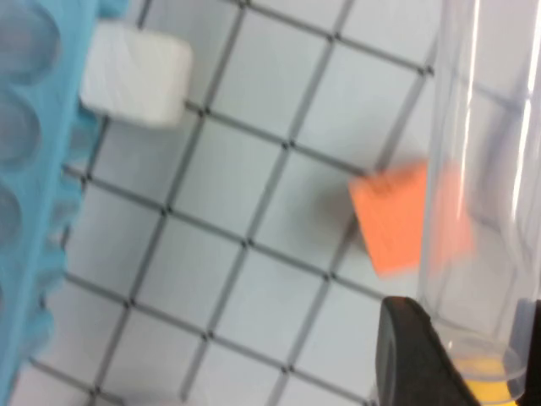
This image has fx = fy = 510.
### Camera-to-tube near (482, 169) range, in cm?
Measured from the camera, the tube near (482, 169) is 14.3 centimeters away.

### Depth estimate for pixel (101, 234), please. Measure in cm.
Relative to the camera, pixel (101, 234) sits at a depth of 27.0 centimeters.

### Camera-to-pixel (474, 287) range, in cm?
The depth of pixel (474, 287) is 14.2 centimeters.

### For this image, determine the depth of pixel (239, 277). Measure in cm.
Looking through the camera, pixel (239, 277) is about 26.3 centimeters away.

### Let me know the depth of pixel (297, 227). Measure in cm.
Along the camera's viewing axis, pixel (297, 227) is 25.7 centimeters out.

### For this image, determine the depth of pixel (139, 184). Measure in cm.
The range from the camera to pixel (139, 184) is 26.6 centimeters.

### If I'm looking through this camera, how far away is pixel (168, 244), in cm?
The distance between the camera and pixel (168, 244) comes out to 26.6 centimeters.

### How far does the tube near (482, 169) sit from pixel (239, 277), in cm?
As the crow flies, pixel (239, 277) to the tube near (482, 169) is 14.8 centimeters.

